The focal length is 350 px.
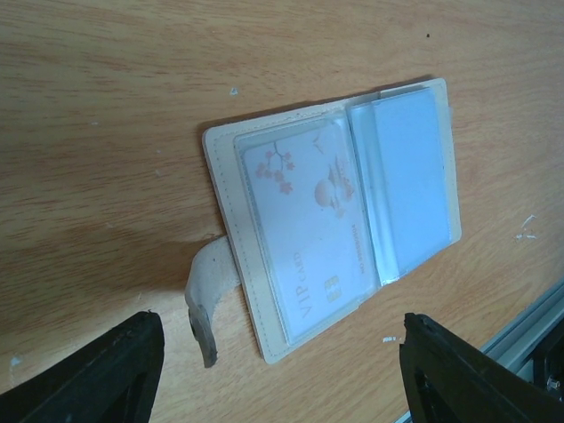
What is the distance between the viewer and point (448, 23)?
0.710 feet

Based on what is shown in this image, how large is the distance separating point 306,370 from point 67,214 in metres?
0.127

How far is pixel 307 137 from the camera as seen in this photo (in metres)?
0.153

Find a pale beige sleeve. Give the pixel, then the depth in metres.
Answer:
(225, 191), 0.134 metres

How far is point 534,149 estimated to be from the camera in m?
0.307

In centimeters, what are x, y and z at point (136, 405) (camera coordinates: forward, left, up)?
(8.5, 3.6, -4.8)

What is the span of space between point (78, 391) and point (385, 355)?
0.182 meters

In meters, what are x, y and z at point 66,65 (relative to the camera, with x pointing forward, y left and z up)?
(0.103, 0.065, 0.044)

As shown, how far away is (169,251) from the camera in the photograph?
12.6cm

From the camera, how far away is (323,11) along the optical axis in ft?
0.520

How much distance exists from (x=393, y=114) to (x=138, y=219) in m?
0.133

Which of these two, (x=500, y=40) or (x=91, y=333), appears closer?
(x=91, y=333)

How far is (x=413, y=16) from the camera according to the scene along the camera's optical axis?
0.196 m

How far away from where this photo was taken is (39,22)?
99mm

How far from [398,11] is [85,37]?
6.24 inches

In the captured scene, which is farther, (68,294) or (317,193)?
(317,193)

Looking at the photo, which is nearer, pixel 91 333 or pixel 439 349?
pixel 439 349

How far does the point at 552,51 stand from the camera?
313 mm

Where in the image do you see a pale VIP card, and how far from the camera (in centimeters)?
[304, 235], 15.5 centimeters

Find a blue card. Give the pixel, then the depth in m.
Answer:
(406, 190), 0.191 m
